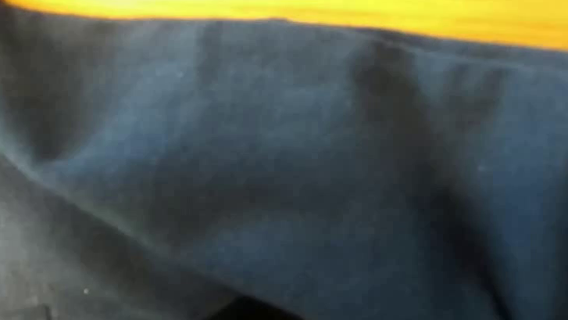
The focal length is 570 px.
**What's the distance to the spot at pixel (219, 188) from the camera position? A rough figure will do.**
approximately 0.14 metres

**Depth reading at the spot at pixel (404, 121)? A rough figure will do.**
approximately 0.13 metres

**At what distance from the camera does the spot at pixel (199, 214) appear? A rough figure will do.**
approximately 0.14 metres

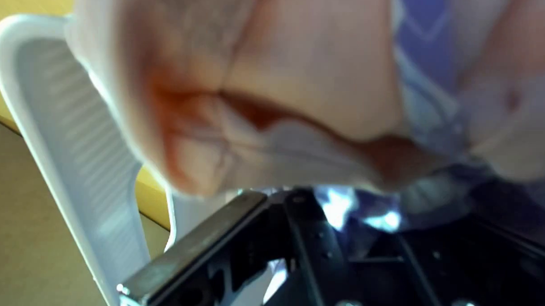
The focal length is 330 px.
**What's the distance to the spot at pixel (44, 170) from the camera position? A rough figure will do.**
approximately 0.13 metres

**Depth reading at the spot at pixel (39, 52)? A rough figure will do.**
approximately 0.11 metres

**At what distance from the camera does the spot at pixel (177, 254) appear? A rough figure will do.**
approximately 0.10 metres

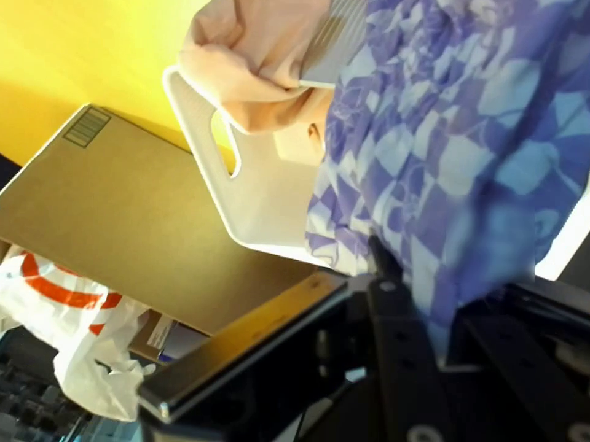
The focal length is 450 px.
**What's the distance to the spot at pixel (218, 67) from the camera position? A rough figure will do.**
approximately 0.38 metres

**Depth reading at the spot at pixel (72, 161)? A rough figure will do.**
approximately 0.71 metres

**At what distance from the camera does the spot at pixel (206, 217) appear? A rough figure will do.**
approximately 0.75 metres

